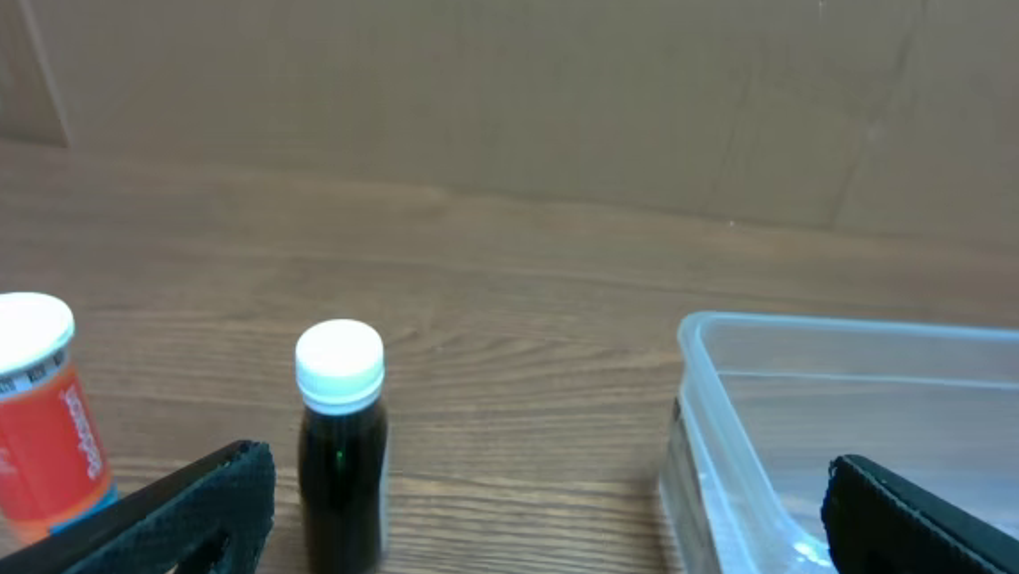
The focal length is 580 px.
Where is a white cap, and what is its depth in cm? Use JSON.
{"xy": [341, 343], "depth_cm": 20.4}
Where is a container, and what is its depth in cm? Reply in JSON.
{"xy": [970, 405], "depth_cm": 32.6}
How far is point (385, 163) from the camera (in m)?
0.581
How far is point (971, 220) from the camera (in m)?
0.652
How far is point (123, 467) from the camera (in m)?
0.274
